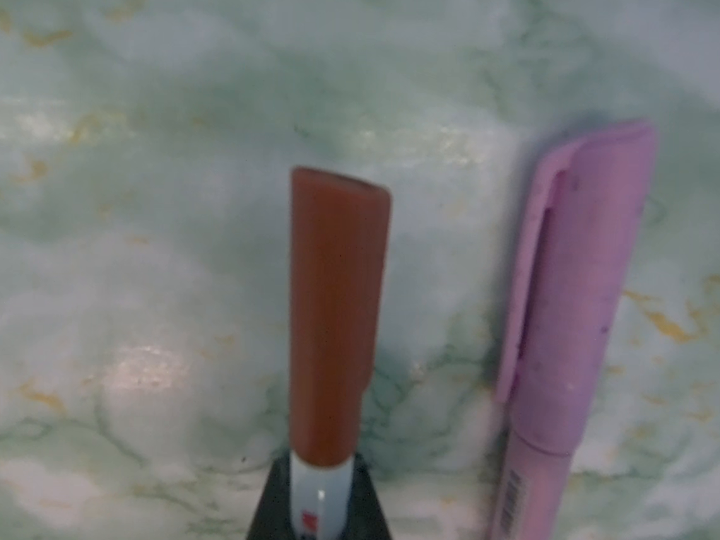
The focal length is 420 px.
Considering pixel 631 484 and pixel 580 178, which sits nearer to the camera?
pixel 580 178

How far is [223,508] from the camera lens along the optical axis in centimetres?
10.0

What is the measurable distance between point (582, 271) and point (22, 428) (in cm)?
11.5

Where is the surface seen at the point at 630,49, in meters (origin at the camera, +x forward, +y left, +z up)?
(0.076, -0.045, 0.036)

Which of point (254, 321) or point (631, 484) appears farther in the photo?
point (631, 484)

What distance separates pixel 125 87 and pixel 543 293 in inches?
3.19

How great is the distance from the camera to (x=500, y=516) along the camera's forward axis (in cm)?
10.3

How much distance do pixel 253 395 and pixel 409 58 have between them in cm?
6.9

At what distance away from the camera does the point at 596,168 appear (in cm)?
7.3

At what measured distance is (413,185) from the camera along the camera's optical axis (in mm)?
79

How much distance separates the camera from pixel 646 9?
2.90 inches

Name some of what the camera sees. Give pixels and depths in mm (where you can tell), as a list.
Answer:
- pink pen [578,330]: 81 mm
- brown-capped pen [334,316]

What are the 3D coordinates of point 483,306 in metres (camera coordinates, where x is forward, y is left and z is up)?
(0.090, -0.024, -0.006)

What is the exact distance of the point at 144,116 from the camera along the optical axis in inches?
2.65

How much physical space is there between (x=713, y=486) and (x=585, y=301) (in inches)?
2.88

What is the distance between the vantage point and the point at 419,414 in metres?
0.098

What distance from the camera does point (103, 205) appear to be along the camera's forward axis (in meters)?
0.071
